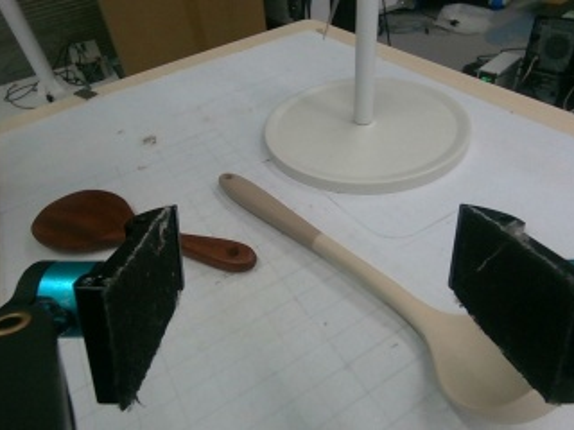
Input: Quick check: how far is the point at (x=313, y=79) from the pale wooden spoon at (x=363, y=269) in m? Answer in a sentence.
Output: A straight line from the point at (x=313, y=79) to the pale wooden spoon at (x=363, y=269) would be 0.34m long.
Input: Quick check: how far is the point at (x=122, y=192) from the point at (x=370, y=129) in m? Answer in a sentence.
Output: A straight line from the point at (x=122, y=192) to the point at (x=370, y=129) would be 0.26m long.
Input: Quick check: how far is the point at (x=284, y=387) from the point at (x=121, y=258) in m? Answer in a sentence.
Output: A straight line from the point at (x=284, y=387) to the point at (x=121, y=258) would be 0.18m long.
